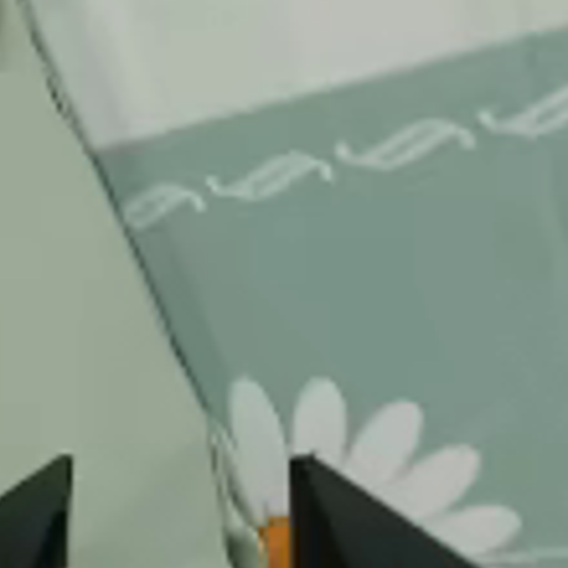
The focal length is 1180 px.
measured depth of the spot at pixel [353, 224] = 30.6 cm
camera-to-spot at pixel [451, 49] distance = 28.9 cm
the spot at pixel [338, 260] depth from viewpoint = 30.9 cm
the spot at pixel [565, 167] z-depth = 29.1 cm
